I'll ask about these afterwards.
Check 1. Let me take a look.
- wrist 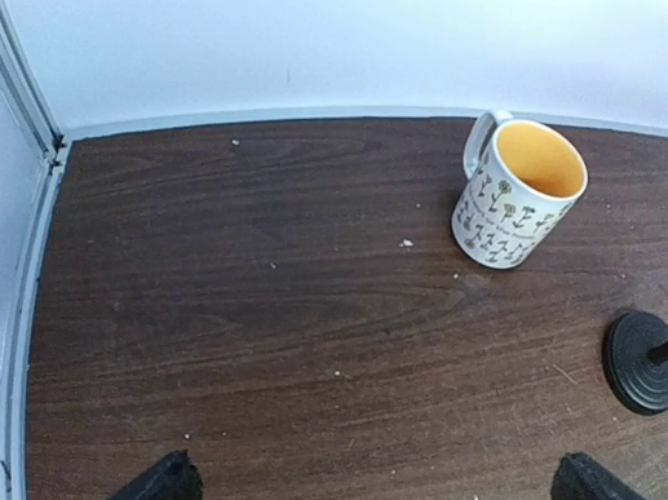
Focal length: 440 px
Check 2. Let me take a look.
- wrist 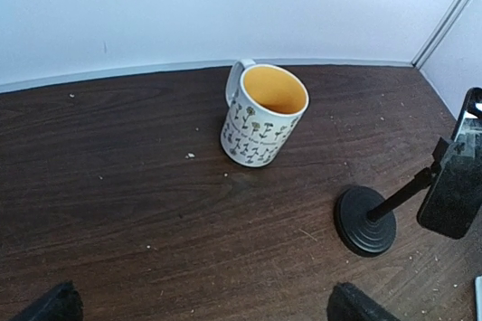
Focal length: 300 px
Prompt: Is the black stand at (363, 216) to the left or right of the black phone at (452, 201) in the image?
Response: Left.

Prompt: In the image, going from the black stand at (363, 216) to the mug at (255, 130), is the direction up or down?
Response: Up.

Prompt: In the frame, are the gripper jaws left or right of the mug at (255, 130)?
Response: Left.

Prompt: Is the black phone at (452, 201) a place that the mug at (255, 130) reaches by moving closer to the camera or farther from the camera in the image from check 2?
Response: Closer.

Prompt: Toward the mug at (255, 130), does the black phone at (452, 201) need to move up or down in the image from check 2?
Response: Up.

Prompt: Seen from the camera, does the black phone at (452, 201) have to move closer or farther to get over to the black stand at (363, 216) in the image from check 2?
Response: Farther.

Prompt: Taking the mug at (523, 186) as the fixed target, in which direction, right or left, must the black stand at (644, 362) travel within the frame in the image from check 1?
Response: Left.

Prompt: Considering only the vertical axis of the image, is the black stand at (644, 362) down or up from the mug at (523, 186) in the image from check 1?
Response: Down.

